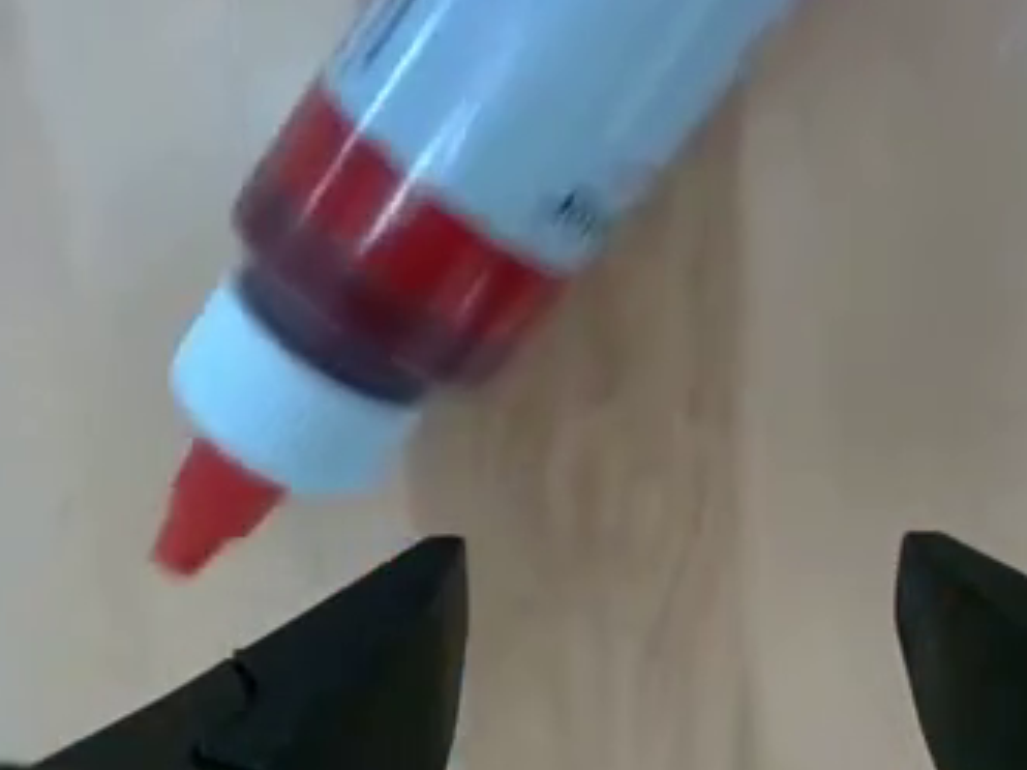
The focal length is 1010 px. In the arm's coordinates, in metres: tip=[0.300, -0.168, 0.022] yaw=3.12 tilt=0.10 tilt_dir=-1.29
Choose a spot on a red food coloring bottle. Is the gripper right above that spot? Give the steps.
Red food coloring bottle: at (525, 57)
Going straight down, the gripper lands at: (676, 490)
Error right in the image ≈ -0.016 m
Error up in the image ≈ 0.055 m
Image right, in the arm's axes = (cos(yaw), sin(yaw)) = (cos(3.12), sin(3.12)) = (-1.000, 0.022)
Image up, in the arm's axes = (-sin(yaw), cos(yaw)) = (-0.022, -1.000)
Move = error right × image right + error up × image up = -0.016 × (-1.000, 0.022) + 0.055 × (-0.022, -1.000) = (0.015, -0.055) m
Target = tip + move = (0.300, -0.168) + (0.015, -0.055) = (0.315, -0.223) m
Length of the move = √(0.015² + (-0.055)²) = 0.057 m
Lined up (within 0.02 m)? 0.057 ≥ 0.02, so no
